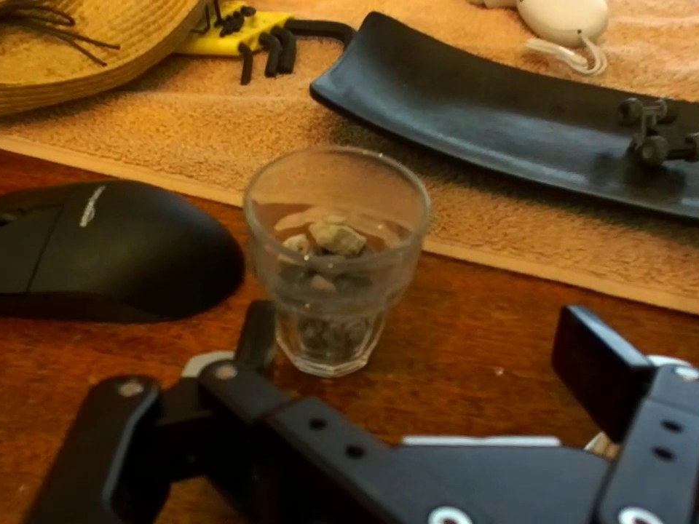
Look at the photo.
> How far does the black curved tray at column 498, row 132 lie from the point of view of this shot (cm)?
27.2 cm
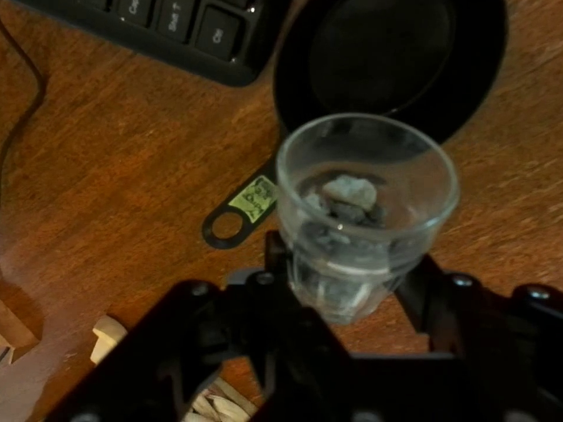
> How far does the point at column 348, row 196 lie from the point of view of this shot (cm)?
15.3 cm
